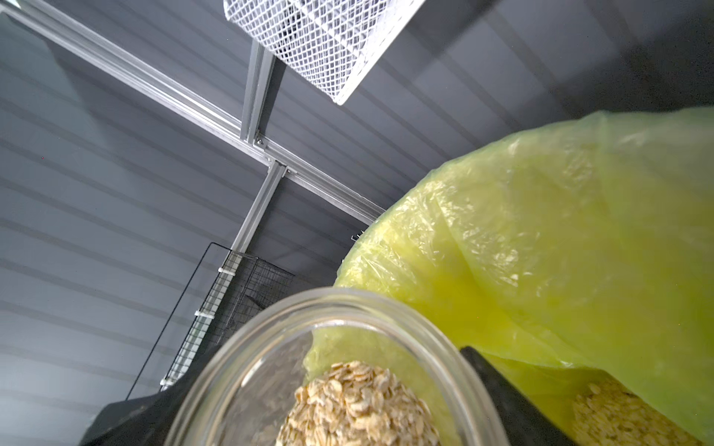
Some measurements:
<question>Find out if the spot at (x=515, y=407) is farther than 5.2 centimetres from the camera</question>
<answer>Yep.</answer>
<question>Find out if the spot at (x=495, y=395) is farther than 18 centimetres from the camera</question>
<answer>Nope.</answer>
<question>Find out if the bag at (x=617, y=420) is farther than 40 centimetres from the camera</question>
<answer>Nope.</answer>
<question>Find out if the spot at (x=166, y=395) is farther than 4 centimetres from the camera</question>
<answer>Yep.</answer>
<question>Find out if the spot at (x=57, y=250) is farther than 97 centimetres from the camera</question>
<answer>Nope.</answer>
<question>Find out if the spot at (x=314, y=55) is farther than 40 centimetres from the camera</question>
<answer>Nope.</answer>
